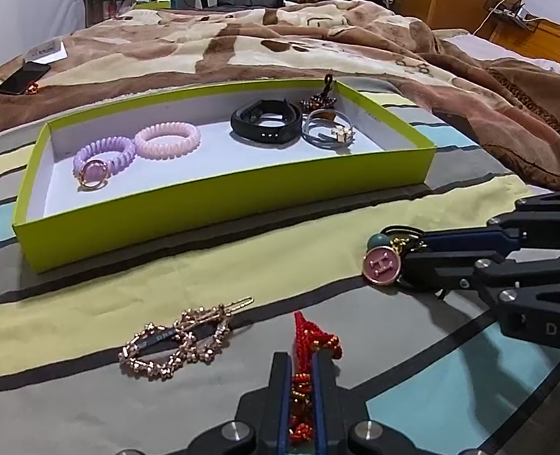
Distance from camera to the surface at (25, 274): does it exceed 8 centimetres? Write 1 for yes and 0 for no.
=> 1
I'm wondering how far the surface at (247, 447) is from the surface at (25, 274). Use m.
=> 0.167 metres.
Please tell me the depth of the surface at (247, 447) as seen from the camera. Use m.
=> 0.064 metres.
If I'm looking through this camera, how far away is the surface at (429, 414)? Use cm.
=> 11.8 centimetres.
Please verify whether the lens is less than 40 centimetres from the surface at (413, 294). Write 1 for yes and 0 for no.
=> 1
